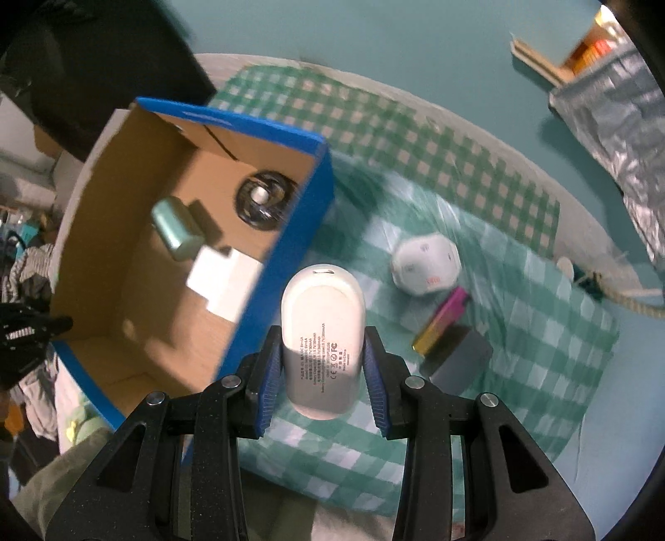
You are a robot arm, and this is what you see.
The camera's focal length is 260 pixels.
depth at the pink-and-gold bar (centimetres): 23.3
the grey block compared to the white oval case, nearer: white oval case
sensor-to-white rounded gadget distance (centimetres): 22.7
the white oval case width (real) (centimetres): 3.1
